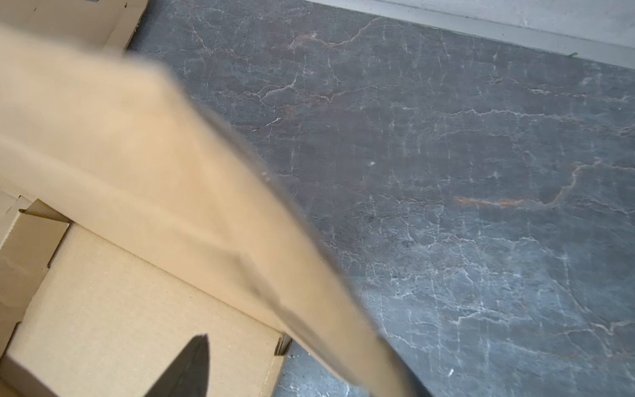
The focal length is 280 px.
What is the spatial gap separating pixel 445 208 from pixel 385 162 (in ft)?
0.218

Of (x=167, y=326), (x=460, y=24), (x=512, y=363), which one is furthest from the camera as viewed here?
(x=460, y=24)

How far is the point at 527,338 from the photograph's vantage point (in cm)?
24.2

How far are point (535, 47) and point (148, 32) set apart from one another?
17.67 inches

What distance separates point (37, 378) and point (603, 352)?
0.500 meters

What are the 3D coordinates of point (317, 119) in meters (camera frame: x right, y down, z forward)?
(-0.002, -0.079, 0.297)

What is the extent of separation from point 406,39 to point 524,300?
258 millimetres

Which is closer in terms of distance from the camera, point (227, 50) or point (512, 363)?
point (512, 363)

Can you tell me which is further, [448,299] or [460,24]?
[460,24]

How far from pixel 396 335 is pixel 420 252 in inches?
2.75

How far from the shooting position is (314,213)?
0.274m

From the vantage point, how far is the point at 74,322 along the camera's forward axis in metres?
0.265

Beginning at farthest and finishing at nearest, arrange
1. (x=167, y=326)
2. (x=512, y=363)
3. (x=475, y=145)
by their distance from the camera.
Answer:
(x=475, y=145) → (x=167, y=326) → (x=512, y=363)

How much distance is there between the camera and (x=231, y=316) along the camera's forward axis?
0.844ft

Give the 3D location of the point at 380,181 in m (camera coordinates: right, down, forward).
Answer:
(0.058, -0.015, 0.277)

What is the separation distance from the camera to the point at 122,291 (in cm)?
26.9

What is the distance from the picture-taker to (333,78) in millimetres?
306

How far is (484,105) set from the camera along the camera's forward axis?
0.944 feet

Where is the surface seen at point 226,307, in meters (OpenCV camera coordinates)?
(-0.089, 0.097, 0.260)

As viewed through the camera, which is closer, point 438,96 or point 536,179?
point 536,179

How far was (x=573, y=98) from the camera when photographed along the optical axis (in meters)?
0.283

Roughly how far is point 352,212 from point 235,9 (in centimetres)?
28.4

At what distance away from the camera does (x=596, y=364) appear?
0.236 metres
